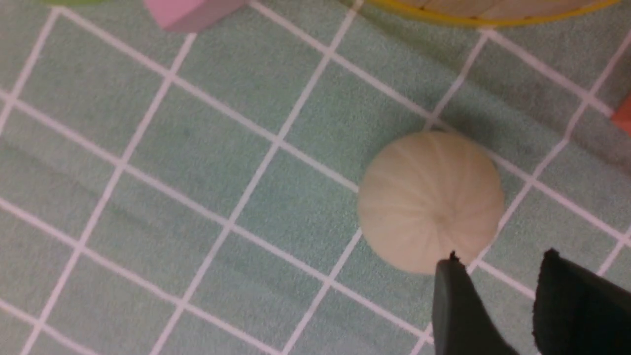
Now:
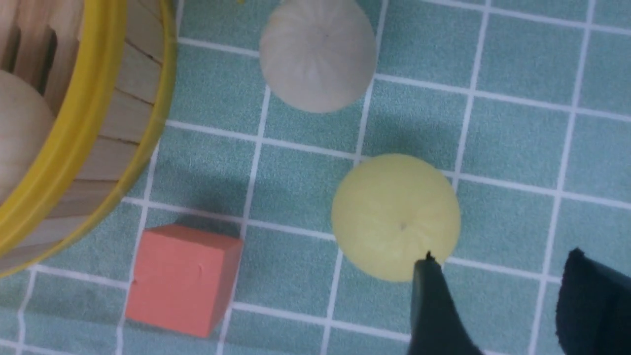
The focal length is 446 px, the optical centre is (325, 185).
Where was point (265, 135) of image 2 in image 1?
out of view
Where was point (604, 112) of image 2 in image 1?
out of view
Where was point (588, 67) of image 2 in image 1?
out of view
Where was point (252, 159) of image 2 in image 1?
out of view
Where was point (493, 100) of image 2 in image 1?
out of view
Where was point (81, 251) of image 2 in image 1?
[551, 35]
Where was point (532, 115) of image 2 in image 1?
out of view
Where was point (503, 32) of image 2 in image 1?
out of view
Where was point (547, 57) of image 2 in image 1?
out of view
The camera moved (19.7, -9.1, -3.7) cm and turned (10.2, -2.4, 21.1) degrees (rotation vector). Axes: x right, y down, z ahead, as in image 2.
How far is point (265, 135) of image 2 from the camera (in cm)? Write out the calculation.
Match in image 1: out of view, so can't triangulate
Depth by eye ≈ 22.2 cm
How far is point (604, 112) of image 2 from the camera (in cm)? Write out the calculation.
Match in image 1: out of view, so can't triangulate
Depth by eye ≈ 21.4 cm
